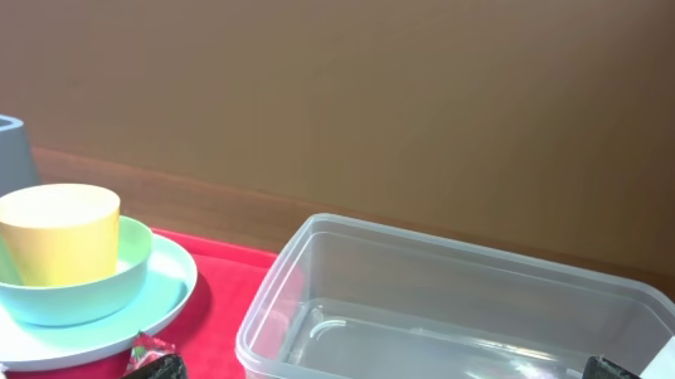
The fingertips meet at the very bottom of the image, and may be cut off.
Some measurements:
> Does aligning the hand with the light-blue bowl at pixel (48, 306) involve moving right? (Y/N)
N.
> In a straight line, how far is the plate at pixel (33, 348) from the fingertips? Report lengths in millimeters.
Roughly 319mm.
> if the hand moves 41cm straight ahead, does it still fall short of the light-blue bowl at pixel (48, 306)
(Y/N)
N.
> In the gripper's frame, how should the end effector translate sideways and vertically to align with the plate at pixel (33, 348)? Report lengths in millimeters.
Left: 250mm, down: 128mm.
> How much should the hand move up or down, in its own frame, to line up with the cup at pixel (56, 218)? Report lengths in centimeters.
Down: 4.5cm.
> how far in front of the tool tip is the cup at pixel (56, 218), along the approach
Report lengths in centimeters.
Roughly 19.3cm.
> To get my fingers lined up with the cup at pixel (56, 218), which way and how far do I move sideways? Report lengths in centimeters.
Left: 23.7cm.
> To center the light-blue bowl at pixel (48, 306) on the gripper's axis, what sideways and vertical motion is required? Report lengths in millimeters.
Left: 247mm, down: 106mm.
